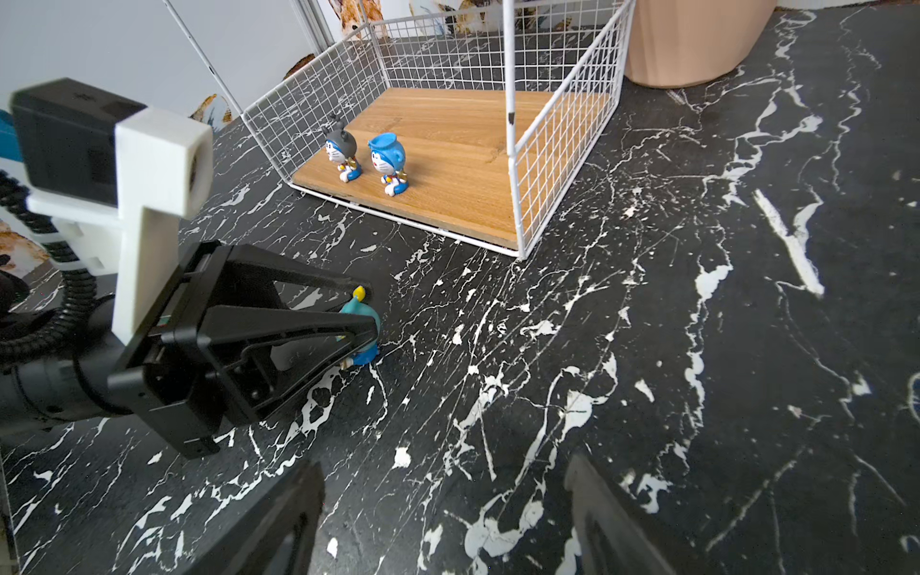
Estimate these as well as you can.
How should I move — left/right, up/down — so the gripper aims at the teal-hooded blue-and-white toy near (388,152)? That's 51 mm to the left and 65 mm up.
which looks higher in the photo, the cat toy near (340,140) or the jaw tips In the photo, the cat toy near (340,140) appears higher than the jaw tips.
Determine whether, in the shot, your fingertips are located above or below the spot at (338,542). The fingertips appear above the spot at (338,542) in the shot.
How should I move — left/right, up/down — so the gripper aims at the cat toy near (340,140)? That's 103 mm to the left and 71 mm up.
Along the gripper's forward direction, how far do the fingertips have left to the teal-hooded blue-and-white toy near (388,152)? Roughly 222 mm ahead of the tips.
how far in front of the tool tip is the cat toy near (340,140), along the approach The cat toy near (340,140) is 265 mm ahead.
